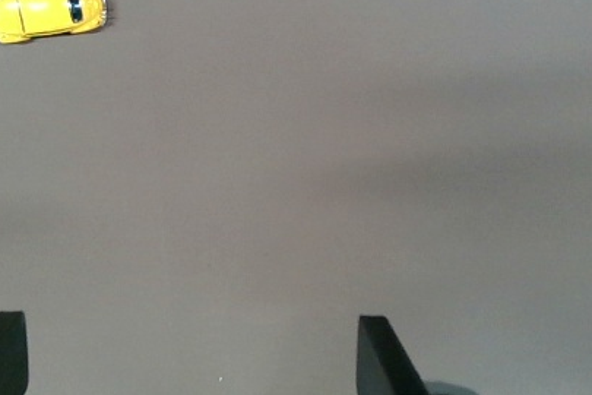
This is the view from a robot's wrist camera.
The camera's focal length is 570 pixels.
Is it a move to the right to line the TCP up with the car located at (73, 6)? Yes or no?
no
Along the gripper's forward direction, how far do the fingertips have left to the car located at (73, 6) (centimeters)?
35.1
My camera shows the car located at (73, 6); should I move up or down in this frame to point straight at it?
up
